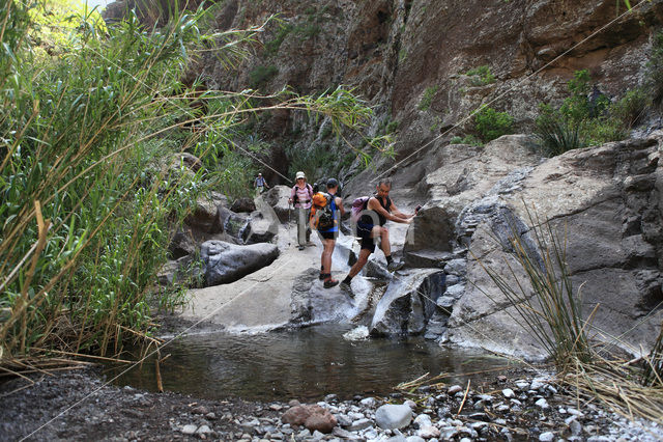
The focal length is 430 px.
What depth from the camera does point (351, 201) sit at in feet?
36.2

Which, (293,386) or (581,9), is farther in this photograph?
(581,9)

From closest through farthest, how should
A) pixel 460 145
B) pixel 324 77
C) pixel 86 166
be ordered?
pixel 86 166 → pixel 460 145 → pixel 324 77

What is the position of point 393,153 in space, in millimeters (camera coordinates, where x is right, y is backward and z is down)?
(536, -3754, -591)

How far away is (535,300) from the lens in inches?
174

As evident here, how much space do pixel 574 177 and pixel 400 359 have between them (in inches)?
133

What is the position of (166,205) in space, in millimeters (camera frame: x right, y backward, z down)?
(-1730, -4516, -157)

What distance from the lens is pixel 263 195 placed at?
1465 cm

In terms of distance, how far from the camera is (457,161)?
9.15 m

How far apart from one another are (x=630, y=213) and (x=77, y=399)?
17.6 feet

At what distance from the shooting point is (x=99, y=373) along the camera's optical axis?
3.57 metres

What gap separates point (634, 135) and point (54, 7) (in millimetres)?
7714

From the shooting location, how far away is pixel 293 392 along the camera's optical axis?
3324 mm

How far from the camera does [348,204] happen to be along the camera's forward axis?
36.5 ft

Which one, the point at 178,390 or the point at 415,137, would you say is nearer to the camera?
the point at 178,390

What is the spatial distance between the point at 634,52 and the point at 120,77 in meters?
9.95

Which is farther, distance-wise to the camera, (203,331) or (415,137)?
(415,137)

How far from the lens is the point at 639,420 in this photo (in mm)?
2330

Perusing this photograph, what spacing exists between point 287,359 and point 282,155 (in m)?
19.7

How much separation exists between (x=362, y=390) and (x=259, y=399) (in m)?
0.78

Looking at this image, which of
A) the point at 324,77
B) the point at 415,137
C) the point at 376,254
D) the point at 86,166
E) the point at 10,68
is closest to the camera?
the point at 10,68

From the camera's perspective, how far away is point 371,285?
680cm

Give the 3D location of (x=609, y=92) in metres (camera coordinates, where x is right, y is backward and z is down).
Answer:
(5.56, -8.62, -2.56)
